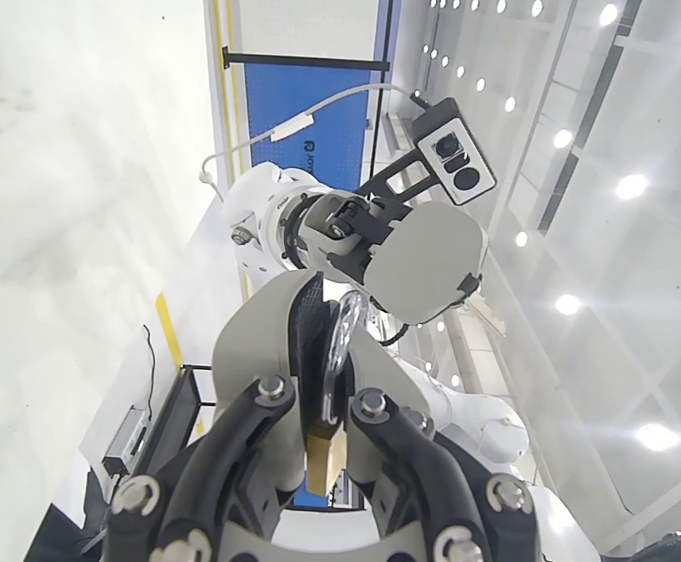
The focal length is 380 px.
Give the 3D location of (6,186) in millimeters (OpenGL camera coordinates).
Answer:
(-200, 57, -219)

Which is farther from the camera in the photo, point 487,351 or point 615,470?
point 487,351

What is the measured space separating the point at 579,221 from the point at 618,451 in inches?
111.13

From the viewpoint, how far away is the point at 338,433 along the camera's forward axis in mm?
111

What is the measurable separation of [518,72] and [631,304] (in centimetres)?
376.7

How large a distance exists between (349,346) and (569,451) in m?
6.01

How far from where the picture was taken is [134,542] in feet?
0.20

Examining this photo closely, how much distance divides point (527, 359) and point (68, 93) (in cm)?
633.7

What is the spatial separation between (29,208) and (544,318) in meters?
6.13

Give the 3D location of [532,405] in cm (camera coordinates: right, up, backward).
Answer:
(286.4, -184.9, -554.0)

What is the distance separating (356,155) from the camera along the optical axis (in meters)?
2.98

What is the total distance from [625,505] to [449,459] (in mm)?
5553

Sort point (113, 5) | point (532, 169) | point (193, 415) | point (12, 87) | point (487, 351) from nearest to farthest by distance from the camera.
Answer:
point (12, 87)
point (113, 5)
point (193, 415)
point (532, 169)
point (487, 351)

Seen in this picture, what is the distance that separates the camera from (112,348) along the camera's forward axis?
36.6cm

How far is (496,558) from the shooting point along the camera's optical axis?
0.06 m

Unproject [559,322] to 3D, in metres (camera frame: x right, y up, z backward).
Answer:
(3.040, -0.577, -5.244)

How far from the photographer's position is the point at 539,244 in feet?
18.24

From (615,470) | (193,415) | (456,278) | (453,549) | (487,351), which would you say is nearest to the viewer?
(453,549)

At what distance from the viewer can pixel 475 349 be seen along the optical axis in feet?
21.07

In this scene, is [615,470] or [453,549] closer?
[453,549]

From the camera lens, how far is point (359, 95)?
2731mm

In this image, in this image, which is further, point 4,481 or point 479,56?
point 479,56

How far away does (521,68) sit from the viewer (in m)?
5.75
